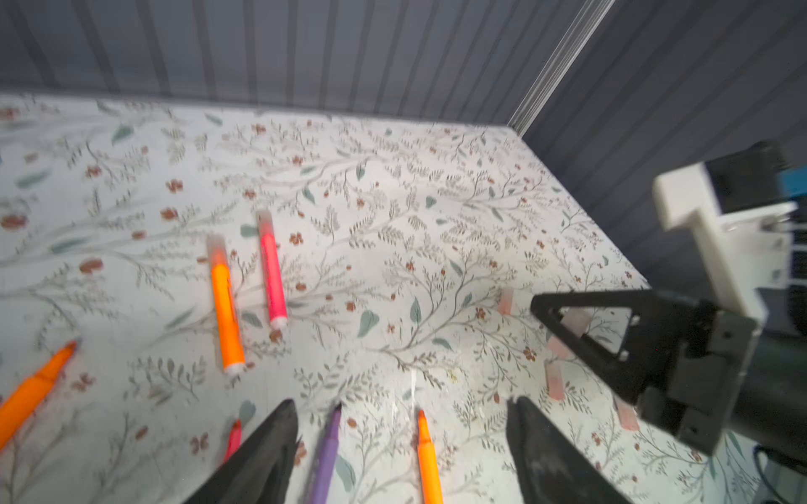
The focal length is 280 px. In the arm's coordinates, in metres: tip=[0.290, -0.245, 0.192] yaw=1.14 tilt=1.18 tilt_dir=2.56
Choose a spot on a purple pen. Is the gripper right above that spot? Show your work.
Purple pen: pixel (326, 460)
Going straight down, the gripper lands at: (329, 465)
Error right in the picture: about -0.002 m
Error up in the picture: about 0.002 m
Picture right, in the arm's axes = (cos(yaw), sin(yaw)) = (cos(1.14), sin(1.14)) = (0.418, 0.909)
Picture up, in the arm's axes = (-sin(yaw), cos(yaw)) = (-0.909, 0.418)
Move = error right * picture right + error up * picture up = -0.002 * (0.418, 0.909) + 0.002 * (-0.909, 0.418) = (-0.003, -0.001) m
New position = tip + move = (0.290, -0.245) + (-0.003, -0.001) = (0.287, -0.246) m
Distance to move = sqrt((-0.003)^2 + (-0.001)^2) = 0.003 m
Lined up (within 0.02 m)? 0.003 < 0.02, so yes
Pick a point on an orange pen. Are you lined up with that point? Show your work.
Orange pen: pixel (233, 364)
Going straight down, the gripper lands at: (329, 465)
Error right in the picture: about -0.087 m
Error up in the picture: about 0.061 m
Picture right, in the arm's axes = (cos(yaw), sin(yaw)) = (cos(1.14), sin(1.14)) = (0.418, 0.909)
Picture up, in the arm's axes = (-sin(yaw), cos(yaw)) = (-0.909, 0.418)
Move = error right * picture right + error up * picture up = -0.087 * (0.418, 0.909) + 0.061 * (-0.909, 0.418) = (-0.092, -0.054) m
New position = tip + move = (0.290, -0.245) + (-0.092, -0.054) = (0.198, -0.299) m
Distance to move = sqrt((-0.092)^2 + (-0.054)^2) = 0.107 m
Lined up (within 0.02 m)? 0.107 >= 0.02, so no
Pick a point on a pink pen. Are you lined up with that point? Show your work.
Pink pen: pixel (278, 317)
Going straight down, the gripper lands at: (329, 465)
Error right in the picture: about -0.062 m
Error up in the picture: about 0.104 m
Picture right, in the arm's axes = (cos(yaw), sin(yaw)) = (cos(1.14), sin(1.14)) = (0.418, 0.909)
Picture up, in the arm's axes = (-sin(yaw), cos(yaw)) = (-0.909, 0.418)
Move = error right * picture right + error up * picture up = -0.062 * (0.418, 0.909) + 0.104 * (-0.909, 0.418) = (-0.120, -0.013) m
New position = tip + move = (0.290, -0.245) + (-0.120, -0.013) = (0.170, -0.258) m
Distance to move = sqrt((-0.120)^2 + (-0.013)^2) = 0.121 m
Lined up (within 0.02 m)? 0.121 >= 0.02, so no
